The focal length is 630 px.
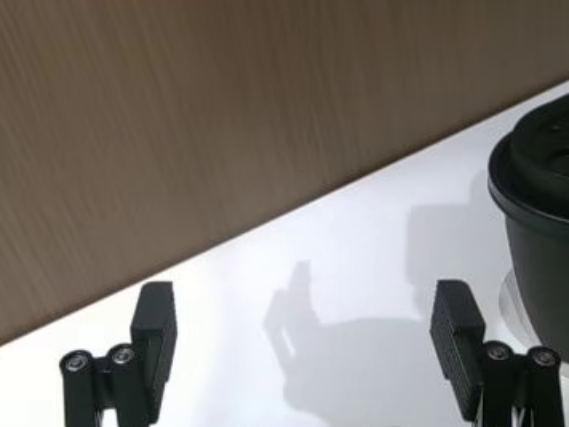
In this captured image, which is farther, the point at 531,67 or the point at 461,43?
the point at 531,67

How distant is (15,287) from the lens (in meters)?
0.371

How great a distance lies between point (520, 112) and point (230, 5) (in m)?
0.248

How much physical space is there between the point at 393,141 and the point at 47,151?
240mm

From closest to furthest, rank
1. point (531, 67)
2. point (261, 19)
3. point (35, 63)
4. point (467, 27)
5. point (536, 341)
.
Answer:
point (536, 341) → point (35, 63) → point (261, 19) → point (467, 27) → point (531, 67)

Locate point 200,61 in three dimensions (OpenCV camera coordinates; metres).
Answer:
(-0.049, -0.088, 0.361)

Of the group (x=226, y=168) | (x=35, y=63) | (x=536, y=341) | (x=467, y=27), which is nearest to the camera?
(x=536, y=341)

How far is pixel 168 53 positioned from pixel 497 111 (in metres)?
0.275

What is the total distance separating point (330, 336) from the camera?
32.5cm

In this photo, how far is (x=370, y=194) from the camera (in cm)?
42.9

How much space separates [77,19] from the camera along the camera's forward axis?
12.56 inches

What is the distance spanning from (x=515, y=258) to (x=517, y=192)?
0.146 ft

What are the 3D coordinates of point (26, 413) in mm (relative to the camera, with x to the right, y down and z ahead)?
(-127, 98, 315)

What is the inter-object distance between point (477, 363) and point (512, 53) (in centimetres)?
37.7

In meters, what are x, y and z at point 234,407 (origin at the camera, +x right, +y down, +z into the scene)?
(-0.023, 0.089, 0.298)

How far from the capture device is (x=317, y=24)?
385mm

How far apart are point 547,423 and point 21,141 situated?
0.289m

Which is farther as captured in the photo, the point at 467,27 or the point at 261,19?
the point at 467,27

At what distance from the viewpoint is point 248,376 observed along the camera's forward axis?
31.3 centimetres

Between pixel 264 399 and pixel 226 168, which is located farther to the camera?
pixel 226 168

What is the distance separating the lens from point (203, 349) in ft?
1.108

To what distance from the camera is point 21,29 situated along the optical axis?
0.308 m

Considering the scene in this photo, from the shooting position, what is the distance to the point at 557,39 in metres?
0.488
